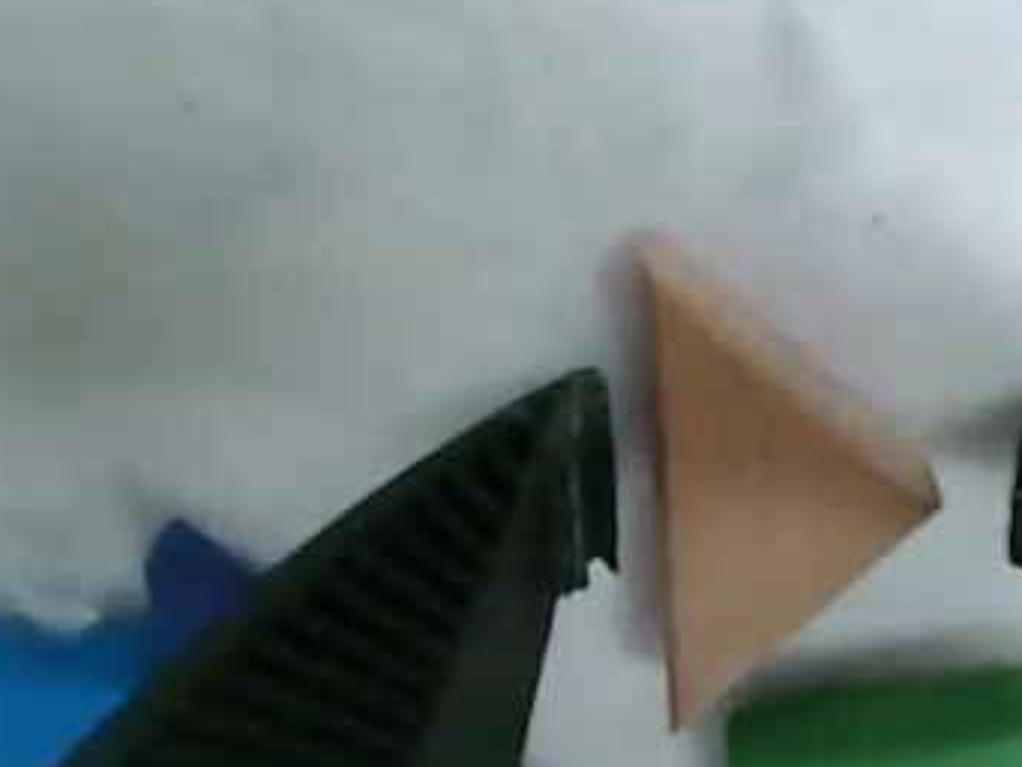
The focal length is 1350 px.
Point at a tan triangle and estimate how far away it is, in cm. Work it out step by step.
Location: (786, 489)
Endpoints: (659, 485), (928, 468)
Size in pixels = sqrt((928 - 659)^2 + (485 - 468)^2) = 270 px
Real size ≈ 2.4 cm
Distance = focal length * real size / size in pixels = 1350 * 2.4 / 270 = 12.0 cm
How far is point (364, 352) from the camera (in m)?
0.119
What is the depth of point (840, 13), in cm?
10.6
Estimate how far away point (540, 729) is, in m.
0.133
